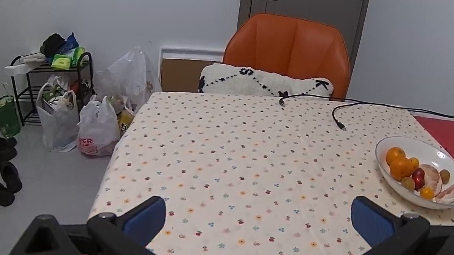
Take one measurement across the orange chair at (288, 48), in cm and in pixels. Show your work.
True span ≈ 45.3 cm
Edge pixels: (236, 31), (350, 68)
Apparent span = √((350 - 236)² + (68 - 31)²) = 120 px
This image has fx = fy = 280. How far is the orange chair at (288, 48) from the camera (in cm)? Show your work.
Depth = focal length · true span / apparent span = 280 · 45.3 / 120 = 105.7 cm
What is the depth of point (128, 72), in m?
1.532
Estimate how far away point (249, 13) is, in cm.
172.0
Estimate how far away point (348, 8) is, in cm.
178.9
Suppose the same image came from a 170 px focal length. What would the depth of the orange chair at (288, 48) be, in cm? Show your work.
Depth = focal length · true span / apparent span = 170 · 45.3 / 120 = 64.2 cm
